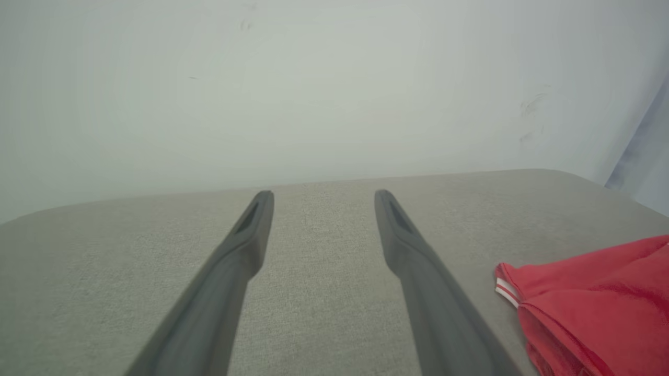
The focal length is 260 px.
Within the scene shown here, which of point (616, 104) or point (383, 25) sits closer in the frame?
point (383, 25)

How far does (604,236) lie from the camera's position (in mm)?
338

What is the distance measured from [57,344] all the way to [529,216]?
55.2 cm

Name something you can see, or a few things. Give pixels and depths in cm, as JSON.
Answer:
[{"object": "pale wall", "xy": [334, 78], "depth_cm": 54.8}, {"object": "garment", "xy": [596, 297], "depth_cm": 20.3}]

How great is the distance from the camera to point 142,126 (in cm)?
51.1

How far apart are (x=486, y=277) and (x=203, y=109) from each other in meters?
0.554

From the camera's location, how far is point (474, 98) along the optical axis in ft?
2.108

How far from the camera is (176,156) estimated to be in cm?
55.1

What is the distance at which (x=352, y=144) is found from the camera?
626mm

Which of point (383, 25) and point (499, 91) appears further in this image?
point (499, 91)

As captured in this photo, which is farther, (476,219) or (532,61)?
(532,61)

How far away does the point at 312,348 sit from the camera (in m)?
0.201

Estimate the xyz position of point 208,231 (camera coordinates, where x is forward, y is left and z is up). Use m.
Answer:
(0.325, 0.158, -0.067)

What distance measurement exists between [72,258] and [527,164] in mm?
1042

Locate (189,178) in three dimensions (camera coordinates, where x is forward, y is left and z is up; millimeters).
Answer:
(580, 325, -1)

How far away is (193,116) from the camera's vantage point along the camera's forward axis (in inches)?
20.62

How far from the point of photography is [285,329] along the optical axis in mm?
213

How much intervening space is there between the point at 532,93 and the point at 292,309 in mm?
803
